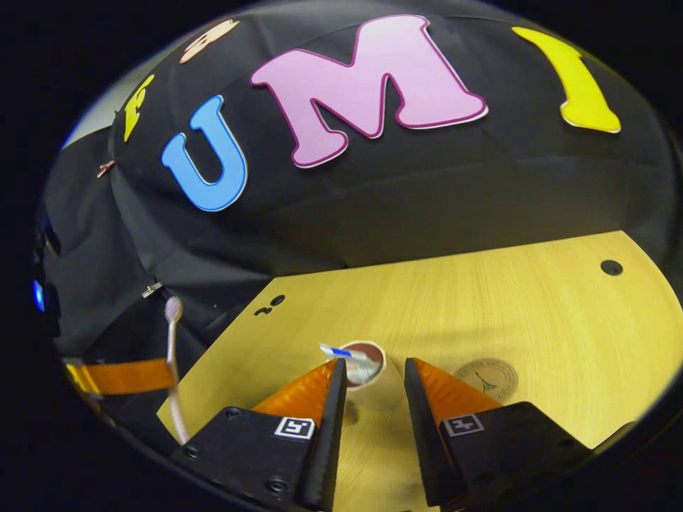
**Who is nearer to the camera, the spot at (x=187, y=190) or the spot at (x=558, y=301)?**
spot at (x=558, y=301)

**Could you estimate how far the spot at (x=278, y=421) is from the camera? Give it in centimetres. Just the number.**
6.5

**Depth to the spot at (x=262, y=223), please. Give it in centimetres. Just the number.**
58.7

**Say whether the spot at (x=506, y=121) is located less than 12 cm from the camera that shot this.**
no

**Does the spot at (x=338, y=168) sit beyond the 64 cm mark from the camera?**
no

**Where along the depth axis is the spot at (x=482, y=398), counting from the camera? Give it in centimetres. Just the number.**
7.2

